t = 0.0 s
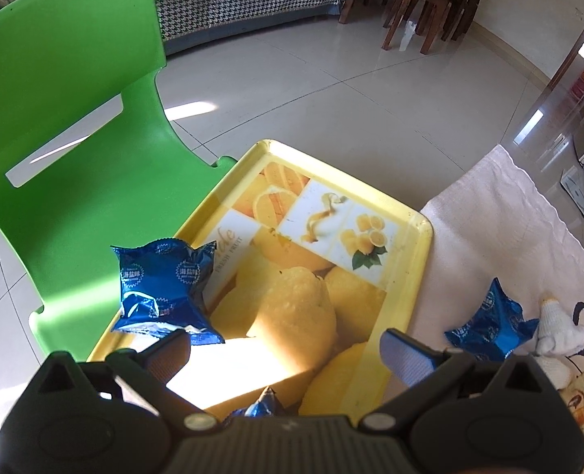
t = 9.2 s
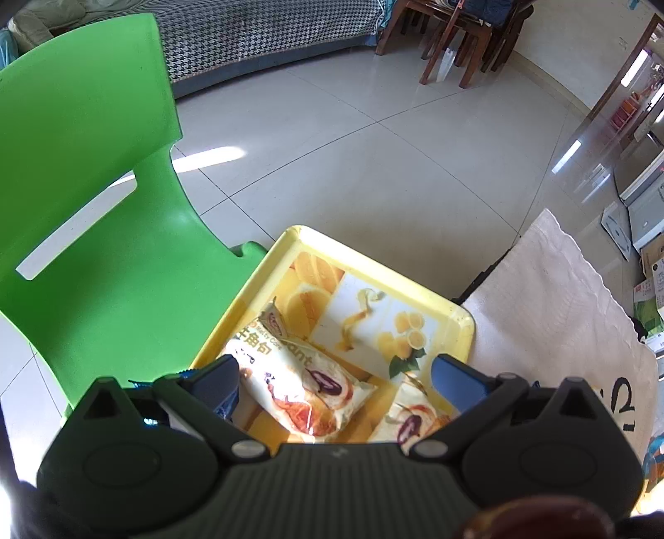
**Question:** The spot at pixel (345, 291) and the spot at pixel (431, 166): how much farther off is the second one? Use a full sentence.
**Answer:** Taking the spot at pixel (345, 291) as the reference, the spot at pixel (431, 166) is farther away by 57.0cm.

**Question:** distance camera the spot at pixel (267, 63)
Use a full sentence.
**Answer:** In camera coordinates, the spot at pixel (267, 63) has a depth of 92.0cm.

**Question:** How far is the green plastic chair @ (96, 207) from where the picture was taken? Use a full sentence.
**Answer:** From the viewpoint of this photo, the green plastic chair @ (96, 207) is 59.4cm away.

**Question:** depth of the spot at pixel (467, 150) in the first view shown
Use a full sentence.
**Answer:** The spot at pixel (467, 150) in the first view shown appears at a camera distance of 93.2cm.

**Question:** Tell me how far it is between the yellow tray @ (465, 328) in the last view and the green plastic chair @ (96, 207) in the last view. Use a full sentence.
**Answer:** In the real scene, the yellow tray @ (465, 328) in the last view and the green plastic chair @ (96, 207) in the last view are separated by 84.8cm, point to point.

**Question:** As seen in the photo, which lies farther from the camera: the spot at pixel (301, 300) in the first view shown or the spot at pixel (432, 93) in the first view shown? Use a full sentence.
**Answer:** Of the pair the spot at pixel (301, 300) in the first view shown and the spot at pixel (432, 93) in the first view shown, the one farther out is the spot at pixel (432, 93) in the first view shown.

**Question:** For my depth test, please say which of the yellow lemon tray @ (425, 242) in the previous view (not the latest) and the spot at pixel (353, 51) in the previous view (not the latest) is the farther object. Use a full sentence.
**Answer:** Between the yellow lemon tray @ (425, 242) in the previous view (not the latest) and the spot at pixel (353, 51) in the previous view (not the latest), the one lying at greater depth is the spot at pixel (353, 51) in the previous view (not the latest).

